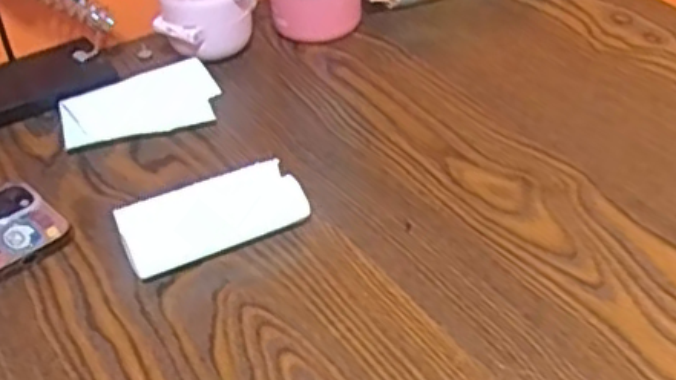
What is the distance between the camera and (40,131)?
0.599 m

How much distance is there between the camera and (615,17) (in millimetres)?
684

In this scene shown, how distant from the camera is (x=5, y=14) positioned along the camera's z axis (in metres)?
0.602

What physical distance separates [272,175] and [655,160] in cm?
23.9

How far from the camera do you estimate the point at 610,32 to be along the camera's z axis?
664 millimetres

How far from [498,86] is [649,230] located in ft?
0.562

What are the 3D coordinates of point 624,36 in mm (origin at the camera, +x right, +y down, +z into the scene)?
(218, -117, 659)

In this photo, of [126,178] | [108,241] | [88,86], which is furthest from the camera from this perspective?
[88,86]

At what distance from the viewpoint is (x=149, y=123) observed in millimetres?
591

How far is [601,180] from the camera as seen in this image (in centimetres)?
52.8

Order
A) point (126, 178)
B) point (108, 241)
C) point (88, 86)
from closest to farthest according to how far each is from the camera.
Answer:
point (108, 241) → point (126, 178) → point (88, 86)

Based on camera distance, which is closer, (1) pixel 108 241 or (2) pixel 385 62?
(1) pixel 108 241

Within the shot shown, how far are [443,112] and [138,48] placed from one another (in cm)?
24.1

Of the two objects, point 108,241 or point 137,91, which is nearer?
point 108,241

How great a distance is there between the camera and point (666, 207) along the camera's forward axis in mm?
504

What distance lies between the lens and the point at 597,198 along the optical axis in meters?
0.514

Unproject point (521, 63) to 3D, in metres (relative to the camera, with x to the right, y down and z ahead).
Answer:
(0.136, -0.093, 0.640)

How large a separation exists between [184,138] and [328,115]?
99 millimetres

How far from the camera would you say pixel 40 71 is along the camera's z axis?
2.109 feet

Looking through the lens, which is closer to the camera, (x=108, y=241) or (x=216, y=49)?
(x=108, y=241)

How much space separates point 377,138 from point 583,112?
0.141 metres

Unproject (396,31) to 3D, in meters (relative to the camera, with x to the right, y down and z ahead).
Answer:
(0.046, -0.125, 0.691)

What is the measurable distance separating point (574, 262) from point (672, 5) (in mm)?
317
